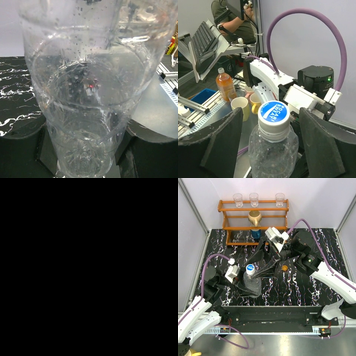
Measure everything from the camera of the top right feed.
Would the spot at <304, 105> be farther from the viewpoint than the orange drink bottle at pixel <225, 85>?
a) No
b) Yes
a
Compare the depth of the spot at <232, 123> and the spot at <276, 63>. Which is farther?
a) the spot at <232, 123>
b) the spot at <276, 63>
b
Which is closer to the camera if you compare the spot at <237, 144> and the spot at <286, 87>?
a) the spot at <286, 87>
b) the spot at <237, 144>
b
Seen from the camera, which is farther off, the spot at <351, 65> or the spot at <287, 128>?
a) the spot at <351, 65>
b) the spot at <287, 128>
a
